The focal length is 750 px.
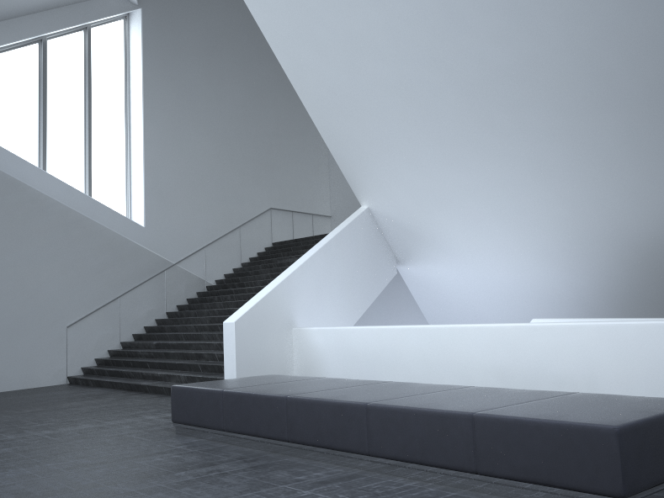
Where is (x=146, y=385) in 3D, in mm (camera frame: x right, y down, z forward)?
(-3418, 2521, 13954)

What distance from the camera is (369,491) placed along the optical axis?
570cm

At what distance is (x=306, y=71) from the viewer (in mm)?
13908

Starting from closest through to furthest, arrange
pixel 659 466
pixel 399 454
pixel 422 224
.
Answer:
pixel 659 466, pixel 399 454, pixel 422 224

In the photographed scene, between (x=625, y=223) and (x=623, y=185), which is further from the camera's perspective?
(x=625, y=223)

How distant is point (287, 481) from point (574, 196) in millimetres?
7724

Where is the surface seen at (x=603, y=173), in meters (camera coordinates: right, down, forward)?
(4.07, -1.13, 11.07)

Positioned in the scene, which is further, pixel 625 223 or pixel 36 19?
pixel 36 19

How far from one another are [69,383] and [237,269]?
20.1ft

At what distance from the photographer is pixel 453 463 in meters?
5.66

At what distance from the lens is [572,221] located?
12.6 m

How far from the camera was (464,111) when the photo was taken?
11.9 meters

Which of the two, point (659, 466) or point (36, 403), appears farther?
point (36, 403)

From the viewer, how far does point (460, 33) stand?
10.5 m

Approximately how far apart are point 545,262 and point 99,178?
11.2 m

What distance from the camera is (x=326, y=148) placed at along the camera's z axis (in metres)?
26.5

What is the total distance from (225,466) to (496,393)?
2.55 metres

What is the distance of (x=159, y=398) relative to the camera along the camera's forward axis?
13007 mm

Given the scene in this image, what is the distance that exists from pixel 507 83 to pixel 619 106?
5.50ft

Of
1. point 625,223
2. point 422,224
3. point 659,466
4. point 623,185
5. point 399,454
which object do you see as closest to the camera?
point 659,466

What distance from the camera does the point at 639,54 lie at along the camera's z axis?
29.0 feet

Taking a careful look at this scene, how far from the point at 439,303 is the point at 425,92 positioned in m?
8.23

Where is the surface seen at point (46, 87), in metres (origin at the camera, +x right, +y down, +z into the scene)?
(-6.79, -3.86, 17.75)
